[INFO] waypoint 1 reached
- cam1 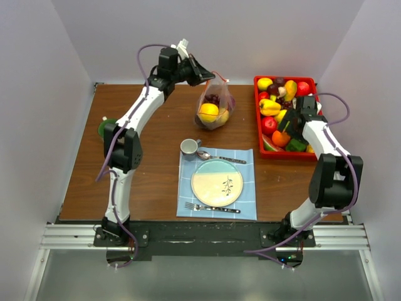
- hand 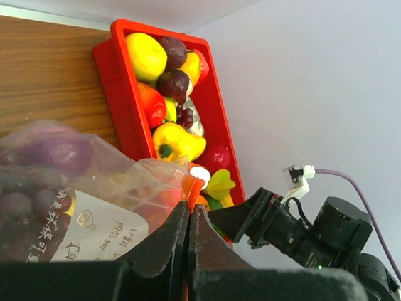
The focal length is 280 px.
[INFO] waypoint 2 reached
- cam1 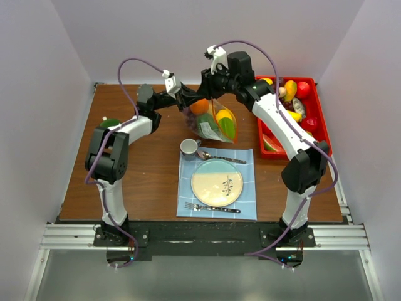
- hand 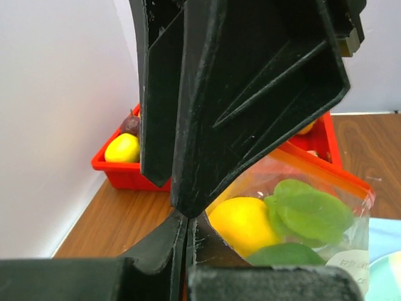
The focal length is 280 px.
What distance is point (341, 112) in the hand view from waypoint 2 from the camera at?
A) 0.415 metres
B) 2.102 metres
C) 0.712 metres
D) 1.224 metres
C

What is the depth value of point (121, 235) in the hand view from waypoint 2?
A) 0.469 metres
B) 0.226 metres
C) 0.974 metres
A

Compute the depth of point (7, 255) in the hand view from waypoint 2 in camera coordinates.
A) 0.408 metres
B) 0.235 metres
A

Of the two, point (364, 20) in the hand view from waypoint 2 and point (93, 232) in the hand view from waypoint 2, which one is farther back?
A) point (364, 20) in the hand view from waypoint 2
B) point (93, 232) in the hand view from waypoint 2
A

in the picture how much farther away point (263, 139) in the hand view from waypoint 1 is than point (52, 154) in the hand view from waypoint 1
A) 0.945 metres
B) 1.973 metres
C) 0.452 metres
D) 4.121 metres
C

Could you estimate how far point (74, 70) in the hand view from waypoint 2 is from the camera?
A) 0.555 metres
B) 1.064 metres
A

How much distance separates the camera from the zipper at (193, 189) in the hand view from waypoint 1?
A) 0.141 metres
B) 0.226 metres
A

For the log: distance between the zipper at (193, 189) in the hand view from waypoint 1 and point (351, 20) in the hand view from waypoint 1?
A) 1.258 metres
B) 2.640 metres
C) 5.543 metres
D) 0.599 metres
D

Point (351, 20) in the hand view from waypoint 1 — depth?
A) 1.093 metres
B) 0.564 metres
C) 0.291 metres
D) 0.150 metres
B

